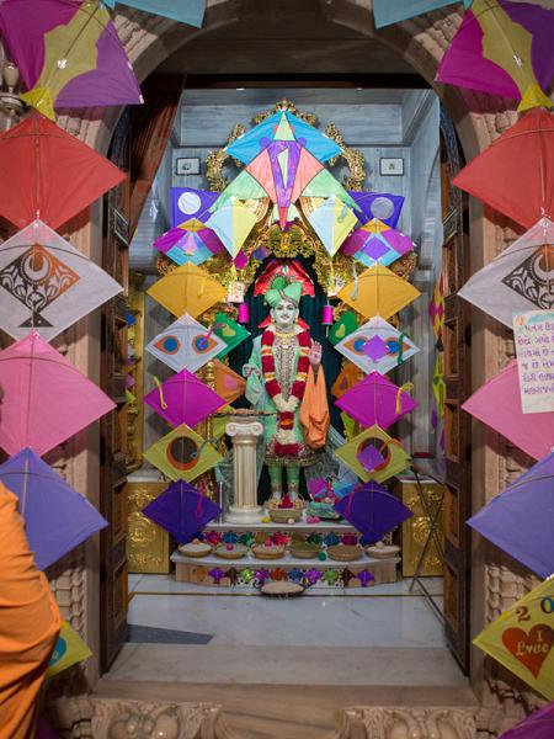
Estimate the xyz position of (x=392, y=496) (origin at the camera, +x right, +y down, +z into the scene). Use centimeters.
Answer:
(100, 111, 521)

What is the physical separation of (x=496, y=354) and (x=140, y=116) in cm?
277

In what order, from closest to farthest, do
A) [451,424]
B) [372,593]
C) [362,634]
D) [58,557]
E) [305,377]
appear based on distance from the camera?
[58,557] → [451,424] → [362,634] → [372,593] → [305,377]

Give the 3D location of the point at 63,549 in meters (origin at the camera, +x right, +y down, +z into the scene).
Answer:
(-0.89, 0.75, 2.48)

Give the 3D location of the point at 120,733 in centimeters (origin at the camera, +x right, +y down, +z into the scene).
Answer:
(-67, 156, 257)

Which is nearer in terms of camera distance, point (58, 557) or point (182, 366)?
point (58, 557)

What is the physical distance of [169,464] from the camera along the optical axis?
16.6 ft

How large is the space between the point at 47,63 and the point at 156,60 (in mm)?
636

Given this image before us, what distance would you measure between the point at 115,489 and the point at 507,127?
265 cm

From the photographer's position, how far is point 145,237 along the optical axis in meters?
7.00

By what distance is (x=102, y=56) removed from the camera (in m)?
2.66

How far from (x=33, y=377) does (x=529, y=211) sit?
7.28 feet

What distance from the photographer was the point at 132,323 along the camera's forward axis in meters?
7.07

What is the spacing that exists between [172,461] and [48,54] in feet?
10.7

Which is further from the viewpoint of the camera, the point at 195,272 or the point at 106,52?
the point at 195,272

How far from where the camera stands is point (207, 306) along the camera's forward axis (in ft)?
18.6

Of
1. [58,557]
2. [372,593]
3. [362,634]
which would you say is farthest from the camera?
[372,593]

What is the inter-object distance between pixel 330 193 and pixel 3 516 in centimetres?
570

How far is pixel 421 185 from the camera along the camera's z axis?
702 cm

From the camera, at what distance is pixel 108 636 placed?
10.0ft

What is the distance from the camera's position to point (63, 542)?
8.16ft

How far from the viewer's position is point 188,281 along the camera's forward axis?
5605mm

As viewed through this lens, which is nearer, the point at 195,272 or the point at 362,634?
the point at 362,634
